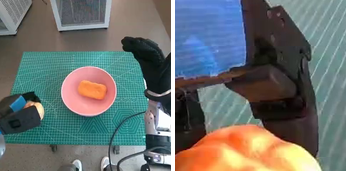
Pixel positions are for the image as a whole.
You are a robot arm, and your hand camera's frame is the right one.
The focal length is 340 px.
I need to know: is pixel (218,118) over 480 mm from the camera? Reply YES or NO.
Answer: NO
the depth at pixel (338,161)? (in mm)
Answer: The camera is 234 mm from pixel (338,161).
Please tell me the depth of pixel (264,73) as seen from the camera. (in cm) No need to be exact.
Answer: 12 cm or so.
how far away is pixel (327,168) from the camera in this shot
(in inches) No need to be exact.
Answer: 9 in or so.
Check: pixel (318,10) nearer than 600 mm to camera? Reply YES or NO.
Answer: YES
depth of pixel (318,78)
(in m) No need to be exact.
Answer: Around 0.30 m.
